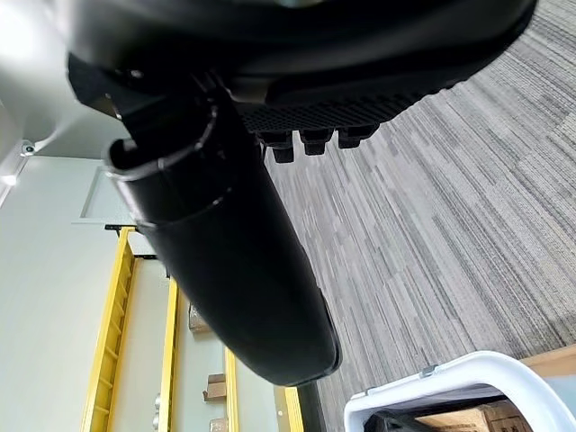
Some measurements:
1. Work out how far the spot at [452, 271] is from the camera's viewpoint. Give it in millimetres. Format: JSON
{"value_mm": 815}
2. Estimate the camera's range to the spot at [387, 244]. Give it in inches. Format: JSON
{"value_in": 43.7}
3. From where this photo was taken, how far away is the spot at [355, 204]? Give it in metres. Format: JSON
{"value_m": 1.336}
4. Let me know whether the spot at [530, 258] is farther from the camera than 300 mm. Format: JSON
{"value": true}
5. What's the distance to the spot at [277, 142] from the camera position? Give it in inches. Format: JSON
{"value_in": 5.1}
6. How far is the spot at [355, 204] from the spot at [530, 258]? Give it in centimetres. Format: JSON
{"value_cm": 77.3}
